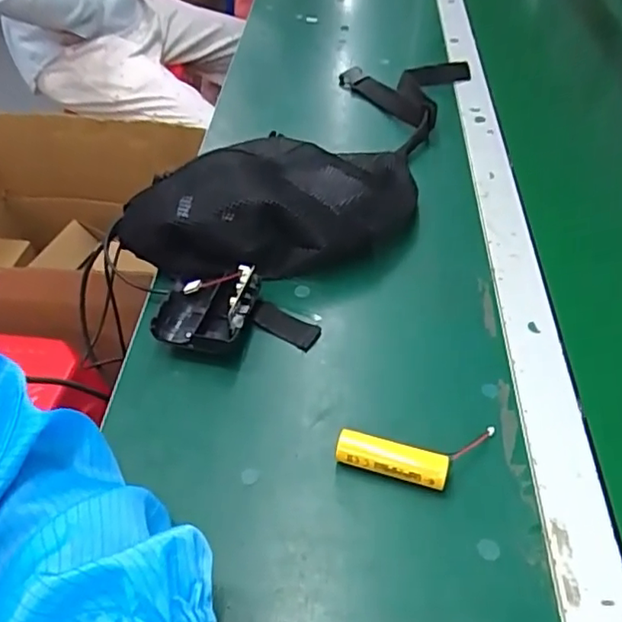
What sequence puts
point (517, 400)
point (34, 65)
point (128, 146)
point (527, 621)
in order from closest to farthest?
point (527, 621) → point (517, 400) → point (128, 146) → point (34, 65)

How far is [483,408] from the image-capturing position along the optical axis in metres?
0.429

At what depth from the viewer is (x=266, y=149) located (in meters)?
0.564

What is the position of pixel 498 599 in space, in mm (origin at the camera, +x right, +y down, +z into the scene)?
(107, 165, 343)

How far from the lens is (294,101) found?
0.865 metres

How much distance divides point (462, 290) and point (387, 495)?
20.0cm

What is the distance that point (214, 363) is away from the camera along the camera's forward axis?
0.462 metres

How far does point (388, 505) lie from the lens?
1.267ft

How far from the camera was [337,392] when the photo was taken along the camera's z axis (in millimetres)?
447

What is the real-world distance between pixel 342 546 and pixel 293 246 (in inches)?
9.74

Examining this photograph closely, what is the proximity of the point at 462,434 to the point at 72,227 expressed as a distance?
1.050m

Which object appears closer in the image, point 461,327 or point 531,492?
point 531,492

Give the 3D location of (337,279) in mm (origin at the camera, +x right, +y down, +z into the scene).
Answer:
(23, -28, 525)

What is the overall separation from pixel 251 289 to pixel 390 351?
0.121 metres

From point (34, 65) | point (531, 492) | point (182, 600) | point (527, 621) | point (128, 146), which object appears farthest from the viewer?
point (34, 65)

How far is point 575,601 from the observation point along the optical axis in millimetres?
341

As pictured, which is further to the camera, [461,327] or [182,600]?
[461,327]

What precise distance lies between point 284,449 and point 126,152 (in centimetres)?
91.9

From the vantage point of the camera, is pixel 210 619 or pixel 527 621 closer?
pixel 210 619

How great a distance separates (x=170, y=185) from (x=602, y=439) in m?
0.886

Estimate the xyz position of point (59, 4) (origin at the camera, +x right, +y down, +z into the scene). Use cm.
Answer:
(-51.2, -62.2, 121.9)

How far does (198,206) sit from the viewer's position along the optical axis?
0.511 meters

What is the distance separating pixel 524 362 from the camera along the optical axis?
0.463 metres
